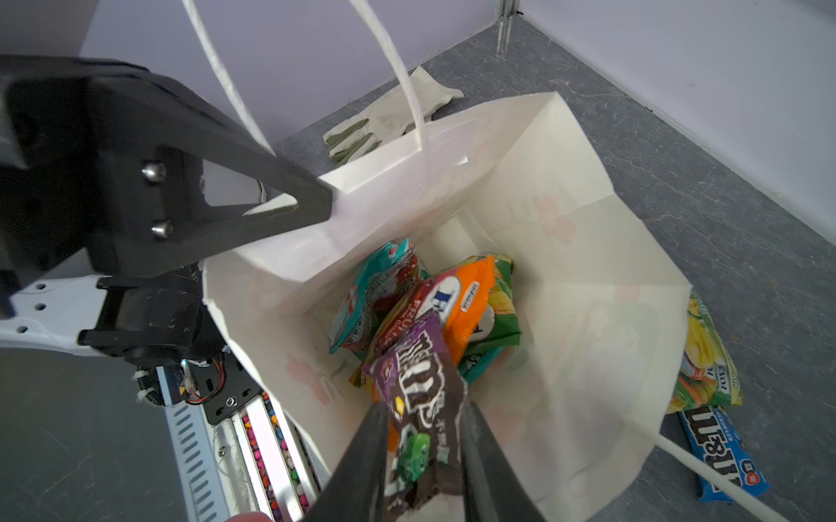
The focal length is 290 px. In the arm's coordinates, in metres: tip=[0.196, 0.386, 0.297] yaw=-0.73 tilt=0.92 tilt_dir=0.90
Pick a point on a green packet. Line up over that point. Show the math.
Green packet: at (502, 316)
Going straight down, the gripper lands at: (423, 416)
Gap right in the picture ≈ 0.058 m
Gap up in the picture ≈ 0.064 m
Picture right, in the arm's axes = (cos(yaw), sin(yaw)) = (cos(-0.73), sin(-0.73)) = (0.745, -0.667)
Picture up, in the arm's axes = (-sin(yaw), cos(yaw)) = (0.667, 0.745)
Move = gap right × picture right + gap up × picture up = 0.058 × (0.745, -0.667) + 0.064 × (0.667, 0.745) = (0.086, 0.009) m
New position = tip + move = (0.196, 0.386) + (0.086, 0.009) = (0.282, 0.395) m
Distance to move = √(0.086² + 0.009²) = 0.086 m
Already lined up (within 0.02 m)? 0.086 ≥ 0.02, so no
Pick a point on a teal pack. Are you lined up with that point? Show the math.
Teal pack: at (375, 294)
Going straight down, the gripper lands at: (423, 416)
Gap right in the picture ≈ -0.052 m
Gap up in the picture ≈ 0.090 m
Picture right, in the arm's axes = (cos(yaw), sin(yaw)) = (cos(-0.73), sin(-0.73)) = (0.745, -0.667)
Picture up, in the arm's axes = (-sin(yaw), cos(yaw)) = (0.667, 0.745)
Move = gap right × picture right + gap up × picture up = -0.052 × (0.745, -0.667) + 0.090 × (0.667, 0.745) = (0.021, 0.102) m
New position = tip + move = (0.196, 0.386) + (0.021, 0.102) = (0.217, 0.488) m
Distance to move = √(0.021² + 0.102²) = 0.104 m
Lined up (within 0.02 m)? 0.104 ≥ 0.02, so no
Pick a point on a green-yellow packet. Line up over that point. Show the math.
Green-yellow packet: at (703, 357)
Going straight down, the gripper lands at: (423, 416)
Gap right in the picture ≈ 0.287 m
Gap up in the picture ≈ 0.044 m
Picture right, in the arm's axes = (cos(yaw), sin(yaw)) = (cos(-0.73), sin(-0.73)) = (0.745, -0.667)
Picture up, in the arm's axes = (-sin(yaw), cos(yaw)) = (0.667, 0.745)
Move = gap right × picture right + gap up × picture up = 0.287 × (0.745, -0.667) + 0.044 × (0.667, 0.745) = (0.243, -0.159) m
New position = tip + move = (0.196, 0.386) + (0.243, -0.159) = (0.439, 0.227) m
Distance to move = √(0.243² + (-0.159)²) = 0.290 m
Already lined up (within 0.02 m)? 0.290 ≥ 0.02, so no
